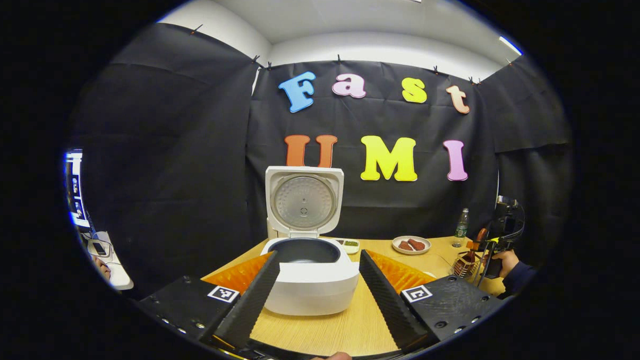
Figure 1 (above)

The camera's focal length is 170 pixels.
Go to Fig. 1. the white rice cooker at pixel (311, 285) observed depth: 22.7 cm
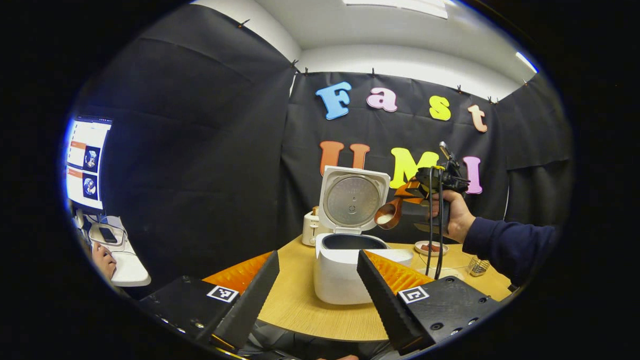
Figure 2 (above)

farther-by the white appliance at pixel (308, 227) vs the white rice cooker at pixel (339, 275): 43.8 cm
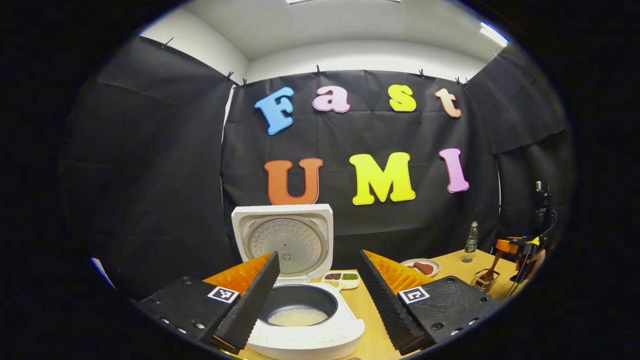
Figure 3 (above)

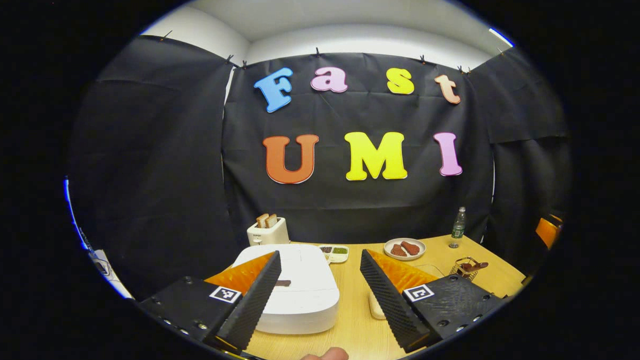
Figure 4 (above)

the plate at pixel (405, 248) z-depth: 65.3 cm
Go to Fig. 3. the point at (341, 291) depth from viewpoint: 50.3 cm
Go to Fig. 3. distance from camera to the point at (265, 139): 92.3 cm
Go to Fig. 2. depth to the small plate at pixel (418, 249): 67.3 cm
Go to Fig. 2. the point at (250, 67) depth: 71.8 cm
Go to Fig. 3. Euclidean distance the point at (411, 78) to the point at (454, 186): 90.0 cm
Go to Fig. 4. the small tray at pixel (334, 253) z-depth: 68.8 cm
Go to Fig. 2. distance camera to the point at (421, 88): 95.9 cm
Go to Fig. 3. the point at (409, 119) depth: 86.0 cm
